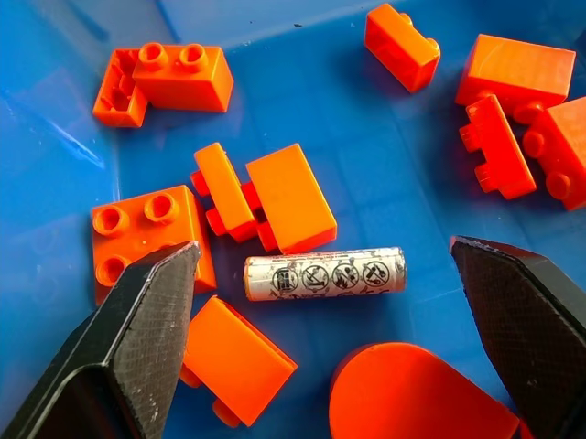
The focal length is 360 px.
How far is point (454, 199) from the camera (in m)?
0.120
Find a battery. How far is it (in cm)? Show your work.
Position in the image: (375, 270)
Edges: (244, 280), (405, 269)
Apparent size = √((405 - 244)² + (280 - 269)²) = 161 px
True size ≈ 4.7 cm
Depth = focal length · true size / apparent size = 360 · 4.7 / 161 = 10.5 cm
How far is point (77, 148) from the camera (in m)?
0.119
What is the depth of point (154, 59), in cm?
12.4
